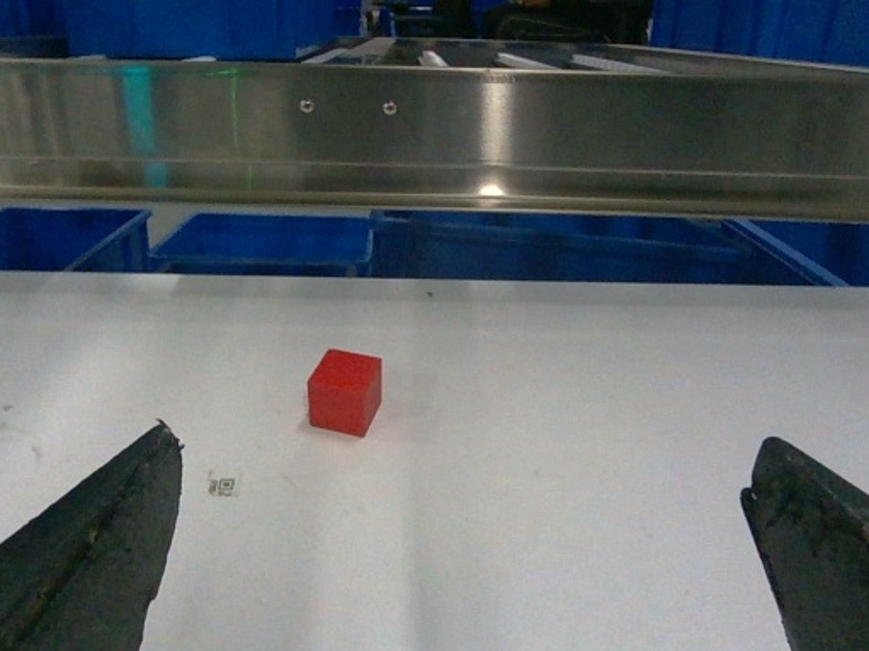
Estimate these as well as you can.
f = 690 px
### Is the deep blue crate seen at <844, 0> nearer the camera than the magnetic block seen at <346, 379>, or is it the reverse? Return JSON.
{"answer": "magnetic block"}

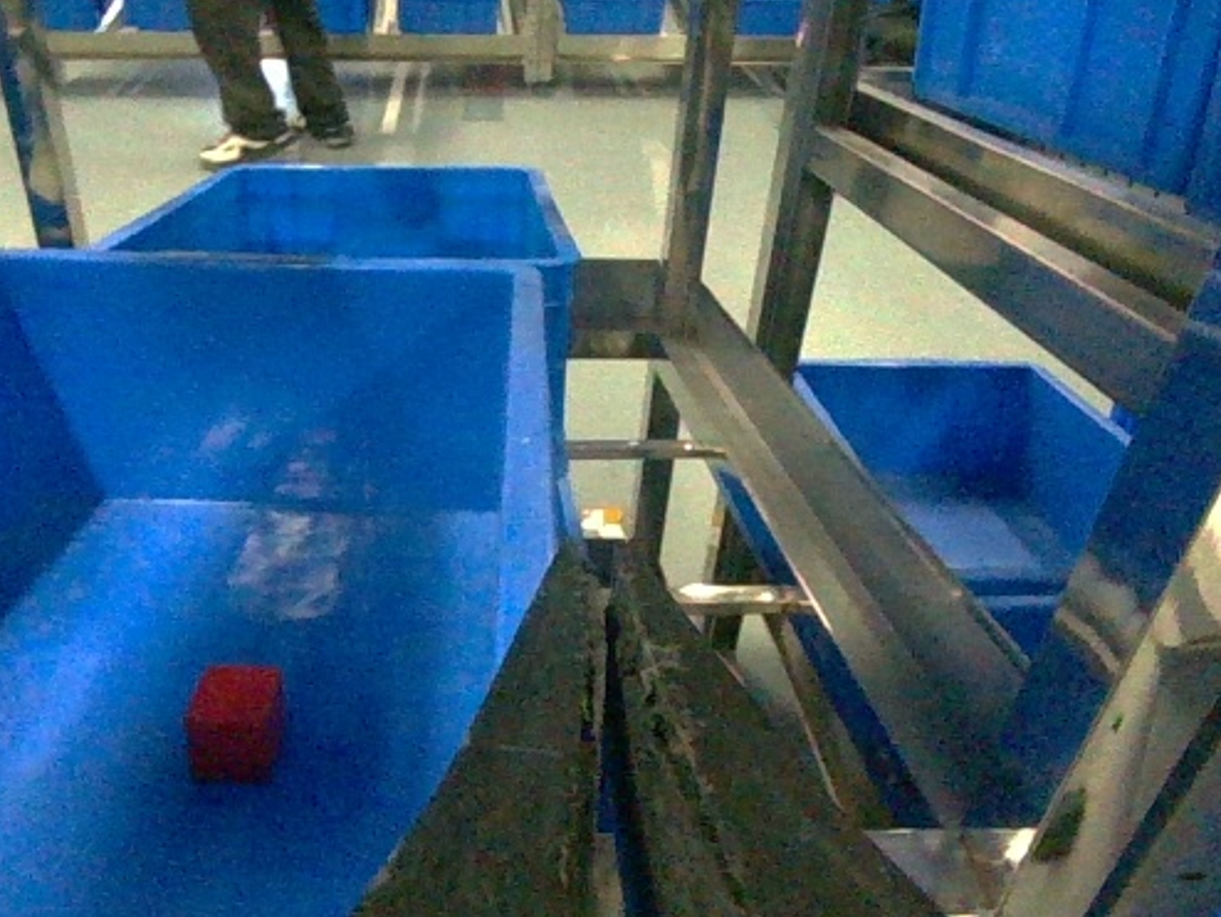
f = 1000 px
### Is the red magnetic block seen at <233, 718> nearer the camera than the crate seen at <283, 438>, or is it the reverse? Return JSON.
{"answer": "red magnetic block"}

